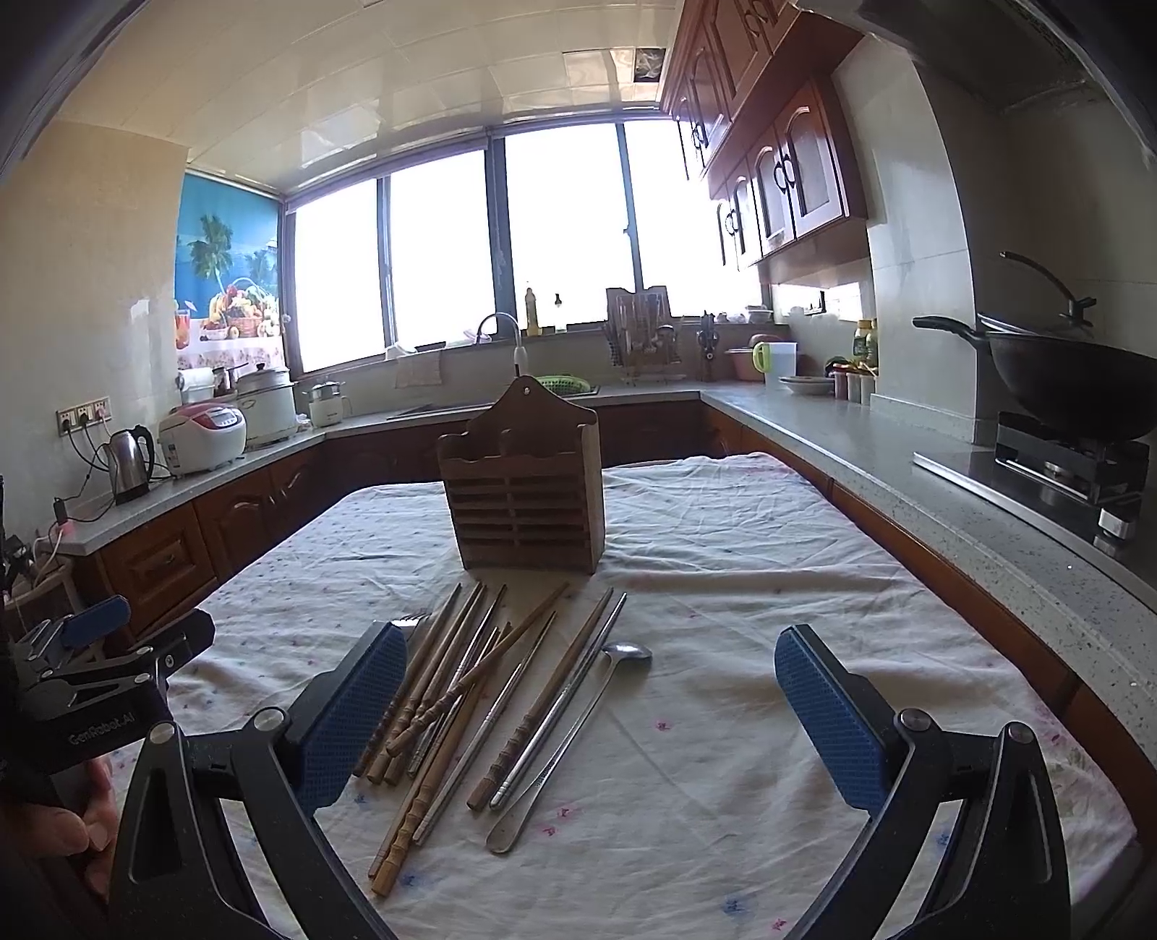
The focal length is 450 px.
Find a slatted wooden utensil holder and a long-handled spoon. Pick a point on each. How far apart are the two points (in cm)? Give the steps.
Slatted wooden utensil holder: pixel (523, 492), depth: about 40.6 cm
Long-handled spoon: pixel (579, 731), depth: about 22.8 cm
Gap in the image plane: about 14.7 cm
Depth gap = 40.6 - 22.8 = 17.8 cm
Total distance = sqrt(gap in the image plane^2 + depth gap^2) = sqrt(14.7^2 + 17.8^2) = 23.1 cm
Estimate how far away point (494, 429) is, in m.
0.453
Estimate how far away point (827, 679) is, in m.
0.078
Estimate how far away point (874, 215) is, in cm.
67.3
